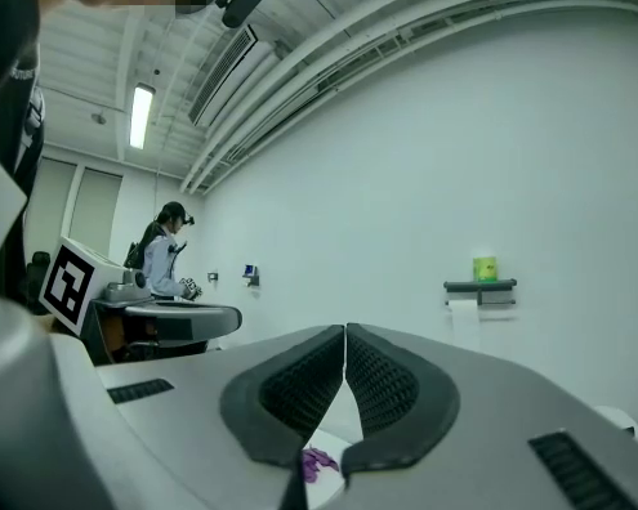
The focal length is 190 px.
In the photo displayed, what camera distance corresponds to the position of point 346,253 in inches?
46.72

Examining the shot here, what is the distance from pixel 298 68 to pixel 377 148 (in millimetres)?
1029

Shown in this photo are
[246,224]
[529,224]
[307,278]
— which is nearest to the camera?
[529,224]

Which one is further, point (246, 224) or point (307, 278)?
point (246, 224)

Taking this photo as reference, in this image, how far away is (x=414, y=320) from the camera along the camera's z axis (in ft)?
2.892

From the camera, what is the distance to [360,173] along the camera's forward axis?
44.51 inches

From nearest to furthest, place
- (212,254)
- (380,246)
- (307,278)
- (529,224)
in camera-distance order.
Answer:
(529,224) < (380,246) < (307,278) < (212,254)

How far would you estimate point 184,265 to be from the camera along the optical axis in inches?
128.99

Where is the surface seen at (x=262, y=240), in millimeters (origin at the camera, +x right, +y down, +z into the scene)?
(-550, -137, 1875)

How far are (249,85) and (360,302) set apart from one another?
1.880 metres

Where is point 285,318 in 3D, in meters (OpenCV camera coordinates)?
(-0.275, 0.517, 1.575)

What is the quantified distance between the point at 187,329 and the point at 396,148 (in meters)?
1.188

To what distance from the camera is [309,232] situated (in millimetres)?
1417

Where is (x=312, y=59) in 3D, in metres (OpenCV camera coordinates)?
(-0.117, -1.628, 1.175)

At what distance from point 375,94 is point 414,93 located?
30.5 cm

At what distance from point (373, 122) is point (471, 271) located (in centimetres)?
107.8

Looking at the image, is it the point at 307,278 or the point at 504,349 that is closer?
the point at 504,349

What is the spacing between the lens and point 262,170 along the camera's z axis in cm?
200.9

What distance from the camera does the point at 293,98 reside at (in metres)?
1.415

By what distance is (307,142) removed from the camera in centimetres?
151.4

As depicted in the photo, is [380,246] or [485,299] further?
[380,246]

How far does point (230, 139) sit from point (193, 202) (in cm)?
211.6

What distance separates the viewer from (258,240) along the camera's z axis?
192.5 cm
